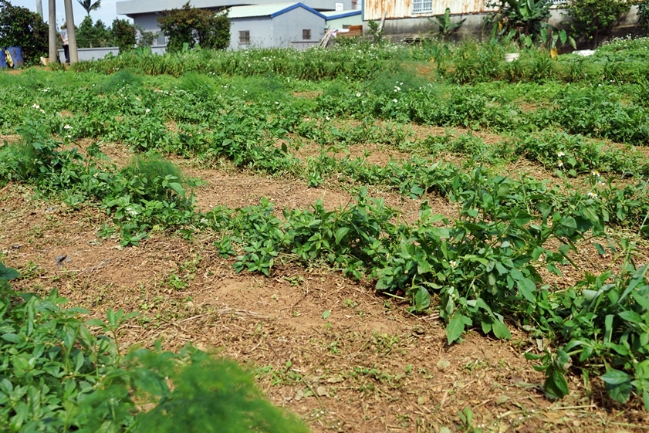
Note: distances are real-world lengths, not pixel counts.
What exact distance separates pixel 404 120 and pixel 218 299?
4.30m

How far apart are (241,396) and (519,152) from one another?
4.51m

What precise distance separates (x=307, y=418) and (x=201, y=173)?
10.9 feet

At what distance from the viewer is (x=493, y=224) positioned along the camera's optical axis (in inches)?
106

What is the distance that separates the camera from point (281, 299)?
3.04 metres

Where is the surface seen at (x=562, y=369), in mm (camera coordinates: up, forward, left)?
(-548, 2232, -854)

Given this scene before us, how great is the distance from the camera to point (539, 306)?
106 inches

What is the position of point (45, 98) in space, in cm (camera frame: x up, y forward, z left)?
(172, 884, 407)

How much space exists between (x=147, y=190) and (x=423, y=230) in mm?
2023

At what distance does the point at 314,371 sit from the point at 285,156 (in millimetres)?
3123

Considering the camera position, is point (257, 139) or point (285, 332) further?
point (257, 139)

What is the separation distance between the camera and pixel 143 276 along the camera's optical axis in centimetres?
326

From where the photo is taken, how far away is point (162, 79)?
12058mm

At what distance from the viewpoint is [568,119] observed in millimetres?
6441

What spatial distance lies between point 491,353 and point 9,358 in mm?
1833

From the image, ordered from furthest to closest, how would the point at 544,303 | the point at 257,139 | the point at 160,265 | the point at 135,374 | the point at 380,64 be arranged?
1. the point at 380,64
2. the point at 257,139
3. the point at 160,265
4. the point at 544,303
5. the point at 135,374

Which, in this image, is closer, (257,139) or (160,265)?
(160,265)

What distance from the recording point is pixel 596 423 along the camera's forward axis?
2.17 meters

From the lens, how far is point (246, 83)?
384 inches

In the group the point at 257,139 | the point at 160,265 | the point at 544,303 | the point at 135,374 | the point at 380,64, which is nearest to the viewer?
the point at 135,374

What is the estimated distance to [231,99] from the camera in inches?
314

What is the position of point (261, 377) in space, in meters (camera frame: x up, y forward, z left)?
(-0.65, 2.47, 0.26)

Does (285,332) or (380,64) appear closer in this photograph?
(285,332)
